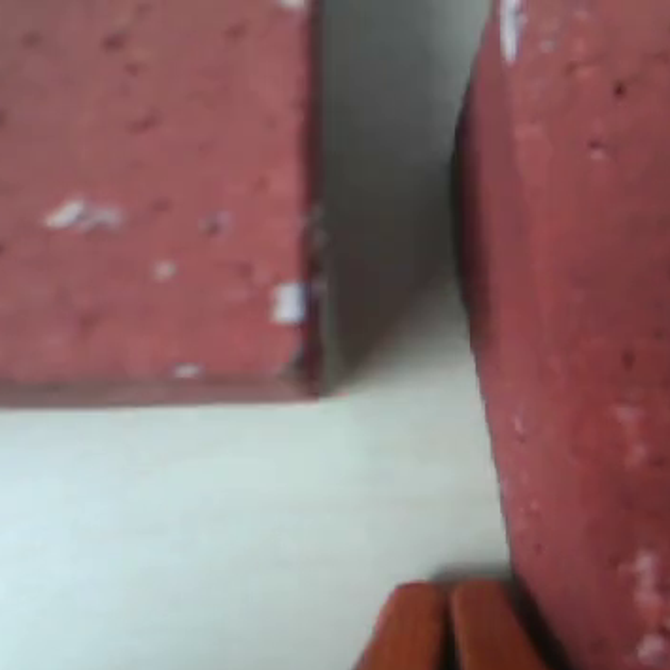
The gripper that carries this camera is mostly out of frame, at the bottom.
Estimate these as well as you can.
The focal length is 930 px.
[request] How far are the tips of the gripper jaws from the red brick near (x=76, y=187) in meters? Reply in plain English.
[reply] The red brick near (x=76, y=187) lies roughly 0.074 m from the fingertips.
